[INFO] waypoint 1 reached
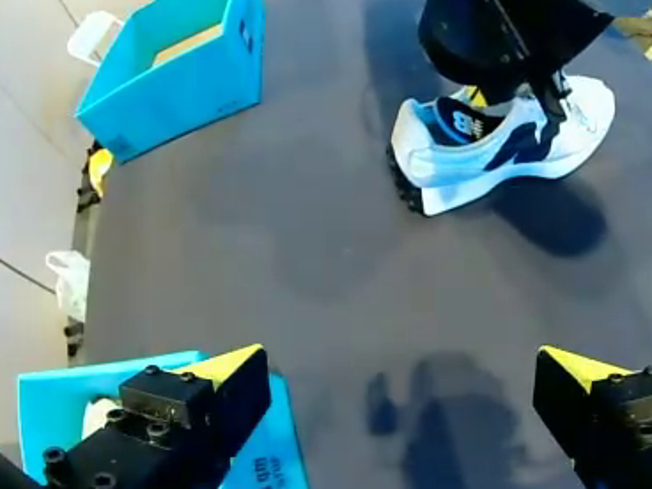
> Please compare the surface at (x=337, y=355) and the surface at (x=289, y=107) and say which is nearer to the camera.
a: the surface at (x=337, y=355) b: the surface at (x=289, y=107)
a
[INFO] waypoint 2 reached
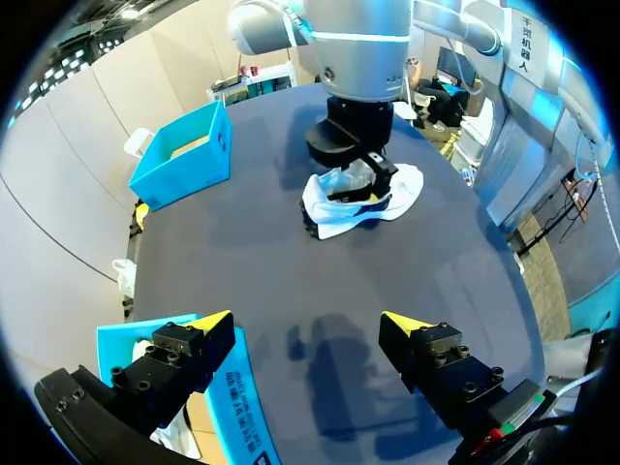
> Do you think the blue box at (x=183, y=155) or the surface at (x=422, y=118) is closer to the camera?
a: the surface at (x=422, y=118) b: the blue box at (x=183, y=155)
b
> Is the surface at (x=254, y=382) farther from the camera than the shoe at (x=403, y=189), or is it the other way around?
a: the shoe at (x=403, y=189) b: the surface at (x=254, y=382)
a
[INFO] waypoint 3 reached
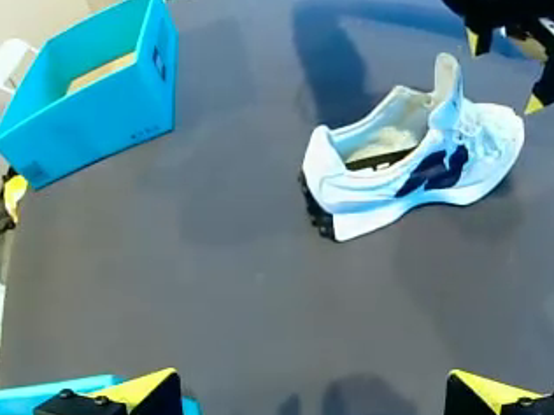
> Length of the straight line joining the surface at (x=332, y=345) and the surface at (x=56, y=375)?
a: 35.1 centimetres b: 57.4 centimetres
a
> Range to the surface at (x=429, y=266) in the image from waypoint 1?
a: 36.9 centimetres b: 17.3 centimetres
a
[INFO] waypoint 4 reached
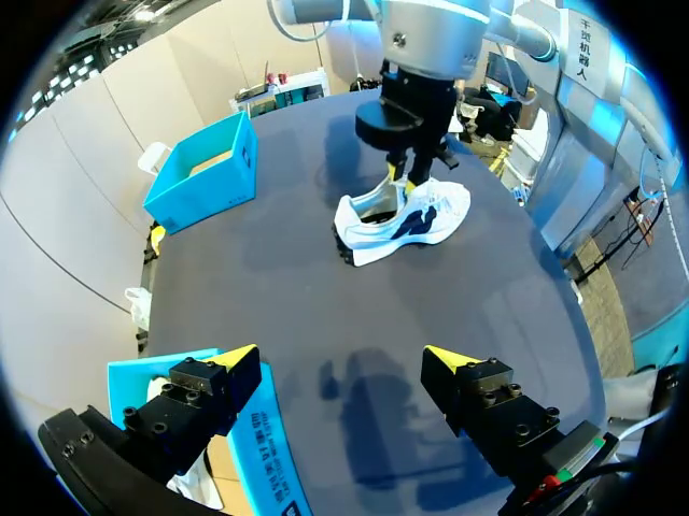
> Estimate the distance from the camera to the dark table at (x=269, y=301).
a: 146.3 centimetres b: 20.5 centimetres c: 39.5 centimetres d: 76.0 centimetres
c
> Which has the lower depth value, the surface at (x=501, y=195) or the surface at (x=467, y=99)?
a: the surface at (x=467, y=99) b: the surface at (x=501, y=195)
b
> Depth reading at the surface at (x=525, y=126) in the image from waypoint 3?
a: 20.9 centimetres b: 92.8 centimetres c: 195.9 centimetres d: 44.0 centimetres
d
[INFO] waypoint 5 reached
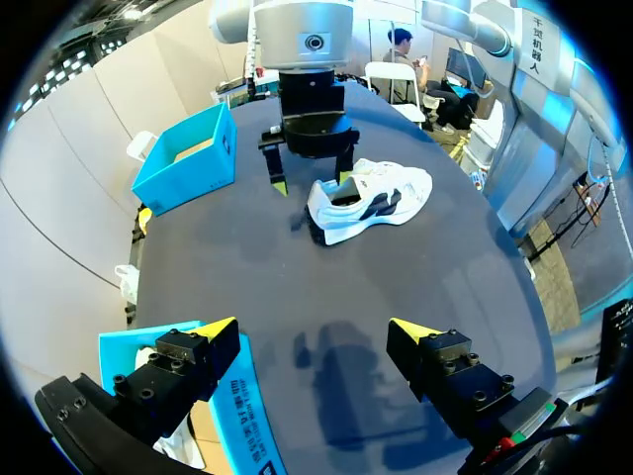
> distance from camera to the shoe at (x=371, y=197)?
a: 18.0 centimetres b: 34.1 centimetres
b
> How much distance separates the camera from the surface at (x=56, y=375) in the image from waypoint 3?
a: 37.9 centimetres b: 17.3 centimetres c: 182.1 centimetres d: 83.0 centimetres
a
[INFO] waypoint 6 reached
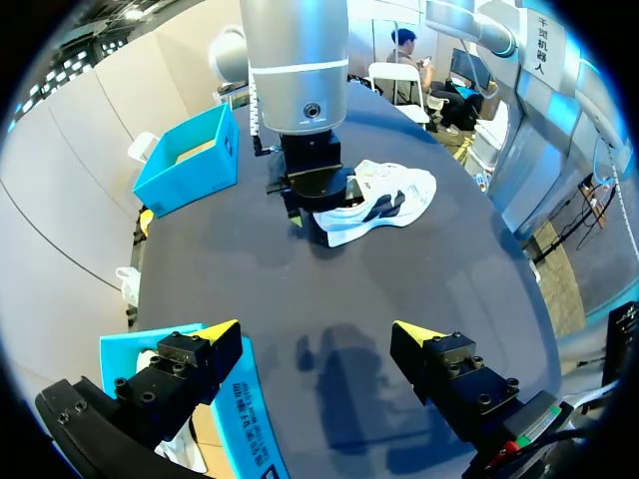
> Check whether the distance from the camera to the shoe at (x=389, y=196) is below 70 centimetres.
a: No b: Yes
b
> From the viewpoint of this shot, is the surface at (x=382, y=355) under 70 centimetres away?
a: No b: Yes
b
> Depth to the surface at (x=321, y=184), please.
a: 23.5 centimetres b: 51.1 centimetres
a
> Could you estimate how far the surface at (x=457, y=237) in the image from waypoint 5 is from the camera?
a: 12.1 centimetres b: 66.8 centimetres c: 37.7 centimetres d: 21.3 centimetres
c
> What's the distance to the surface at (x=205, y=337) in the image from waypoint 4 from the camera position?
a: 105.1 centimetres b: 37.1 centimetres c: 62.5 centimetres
b
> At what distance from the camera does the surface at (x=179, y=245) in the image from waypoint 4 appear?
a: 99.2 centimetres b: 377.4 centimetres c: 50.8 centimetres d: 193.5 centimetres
c
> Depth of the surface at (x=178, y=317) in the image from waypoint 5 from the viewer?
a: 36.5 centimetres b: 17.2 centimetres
a
